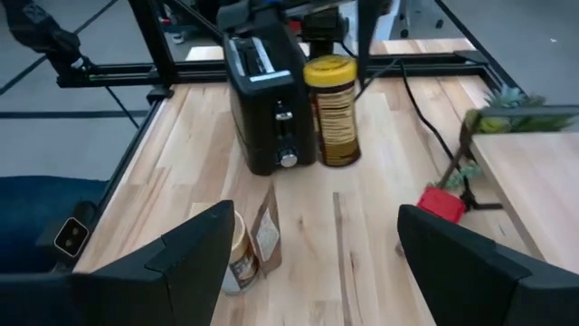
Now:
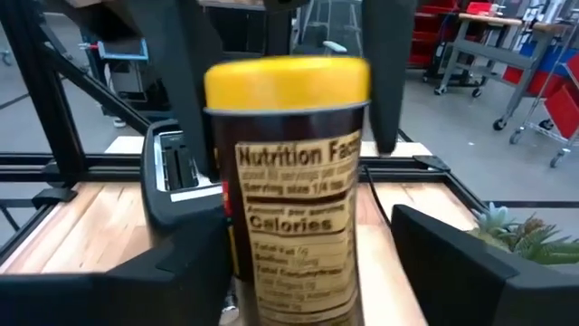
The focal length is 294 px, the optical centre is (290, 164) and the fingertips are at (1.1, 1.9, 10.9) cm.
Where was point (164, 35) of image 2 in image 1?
out of view
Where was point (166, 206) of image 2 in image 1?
[248, 84]
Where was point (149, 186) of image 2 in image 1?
[234, 73]
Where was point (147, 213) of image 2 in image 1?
[236, 90]
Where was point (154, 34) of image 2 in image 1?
out of view
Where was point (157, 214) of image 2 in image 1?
[243, 89]
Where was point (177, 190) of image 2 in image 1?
[253, 75]
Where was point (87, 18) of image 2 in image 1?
out of view
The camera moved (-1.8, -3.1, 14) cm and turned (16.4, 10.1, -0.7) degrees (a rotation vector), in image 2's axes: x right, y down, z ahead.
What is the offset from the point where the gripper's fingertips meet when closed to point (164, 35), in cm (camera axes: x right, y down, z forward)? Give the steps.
Match in image 1: out of view, so can't triangulate
Depth by eye ≈ 8.9 cm
Right of the camera = (x - centre x) · depth / focal length = (164 - 290) · 8.9 / 294 = -3.8 cm
Down from the camera = (y - centre y) · depth / focal length = (35 - 164) · 8.9 / 294 = -3.9 cm
Offset = (right, down, depth) - fingertips = (-3.8, -3.9, 8.9) - (1.1, 1.9, 10.9) = (-4.9, -5.8, -2.0) cm
Between the fingers? no
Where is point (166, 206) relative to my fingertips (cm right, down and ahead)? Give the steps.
Match in image 1: (248, 84)
Lens distortion: small
Without the rotation = (248, 84) rotated by (-16.4, -10.1, 0.7) degrees = (196, 168)
Disparity in y = 168 - 206 = -38 px
Pixels from centre = 168 - 164 = 4 px
Depth = (focal length · move down - pixels from centre · move ahead) / disparity = (294 · (-3.1) - 4 · 14) / (-38) = (-911.4 - 56) / (-38) = -967.4 / (-38) = 25.5 cm
Right of the camera = (x - centre x) · depth / focal length = (166 - 290) · 25.5 / 294 = -10.8 cm
Down from the camera = (y - centre y) · depth / focal length = (206 - 164) · 25.5 / 294 = 3.6 cm
Offset = (right, down, depth) - fingertips = (-10.8, 3.6, 25.5) - (1.1, 1.9, 10.9) = (-11.9, 1.7, 14.6) cm
Between the fingers? no
